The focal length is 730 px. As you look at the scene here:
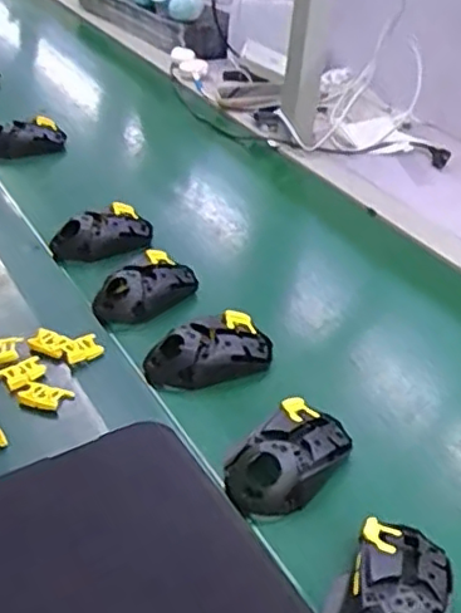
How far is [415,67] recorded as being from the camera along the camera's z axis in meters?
1.14

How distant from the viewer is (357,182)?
41.41 inches

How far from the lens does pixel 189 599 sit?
47.6 cm

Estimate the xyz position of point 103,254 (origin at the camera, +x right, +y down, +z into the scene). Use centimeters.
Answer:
(-14.5, -5.9, 83.5)

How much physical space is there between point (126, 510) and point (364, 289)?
2.893 feet

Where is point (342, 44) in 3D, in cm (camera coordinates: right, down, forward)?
(21.2, -49.9, 144.6)

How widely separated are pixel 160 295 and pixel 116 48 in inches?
34.26

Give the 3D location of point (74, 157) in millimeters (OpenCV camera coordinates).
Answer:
(-238, -225, 1121)

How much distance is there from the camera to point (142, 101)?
146.4cm

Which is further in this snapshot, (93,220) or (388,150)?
(388,150)

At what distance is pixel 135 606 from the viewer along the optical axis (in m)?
0.47

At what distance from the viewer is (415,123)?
3.935 ft

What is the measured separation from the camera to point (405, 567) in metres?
0.47

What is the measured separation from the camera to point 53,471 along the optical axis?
0.53 m

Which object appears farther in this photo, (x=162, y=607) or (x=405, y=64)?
(x=405, y=64)

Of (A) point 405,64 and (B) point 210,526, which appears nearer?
(B) point 210,526

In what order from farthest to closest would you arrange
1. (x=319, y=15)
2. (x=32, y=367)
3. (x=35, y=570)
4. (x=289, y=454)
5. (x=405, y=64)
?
(x=405, y=64) → (x=319, y=15) → (x=32, y=367) → (x=289, y=454) → (x=35, y=570)

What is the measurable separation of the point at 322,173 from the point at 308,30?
19.0 cm

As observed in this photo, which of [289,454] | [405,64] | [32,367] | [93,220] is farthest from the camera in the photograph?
[405,64]

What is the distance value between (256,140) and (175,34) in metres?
0.39

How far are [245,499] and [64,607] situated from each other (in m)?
0.15

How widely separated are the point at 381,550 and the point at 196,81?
1024 mm

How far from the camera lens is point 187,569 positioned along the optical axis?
0.49 m
